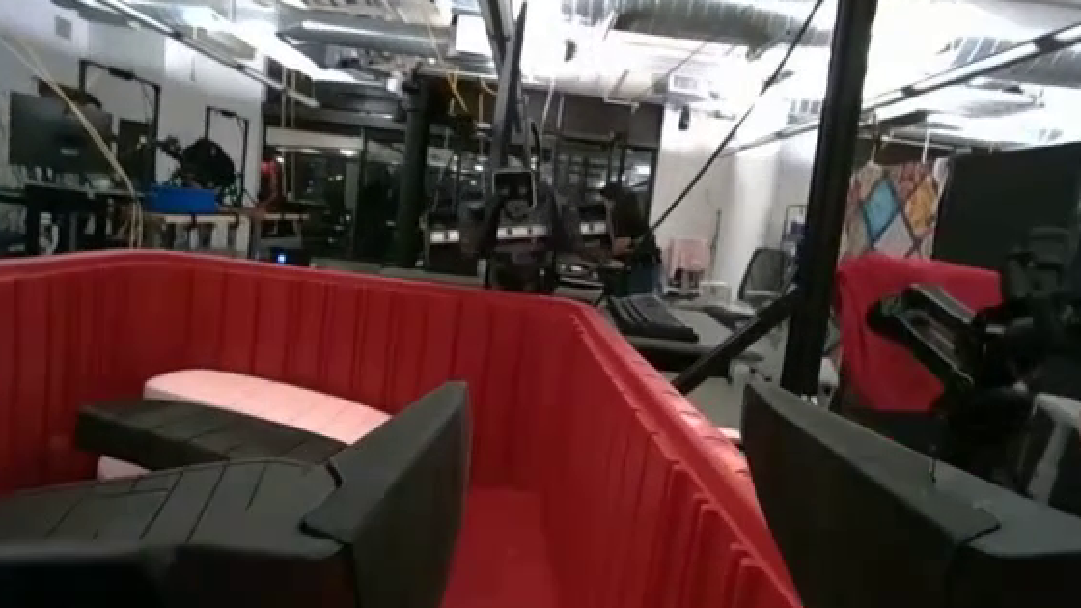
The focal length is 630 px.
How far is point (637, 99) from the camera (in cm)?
597.8
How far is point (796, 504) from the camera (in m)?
0.09
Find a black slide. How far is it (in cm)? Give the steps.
Position in the image: (163, 435)
Opposite edges: (76, 435), (319, 435)
Apparent size = 319 - 76 = 243 px
Actual size: about 17.1 cm
Distance = focal length * actual size / apparent size = 630 * 17.1 / 243 = 44.3 cm
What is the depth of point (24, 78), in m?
5.01
